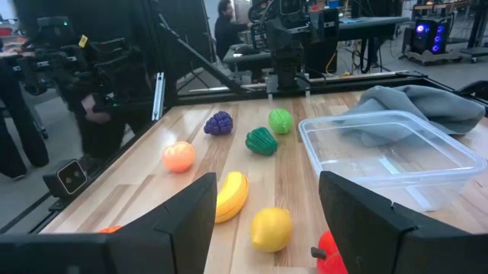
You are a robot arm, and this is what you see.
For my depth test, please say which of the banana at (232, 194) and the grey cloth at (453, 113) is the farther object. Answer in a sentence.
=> I'd go with the grey cloth.
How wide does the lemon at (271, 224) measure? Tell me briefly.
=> Somewhere near 4 cm.
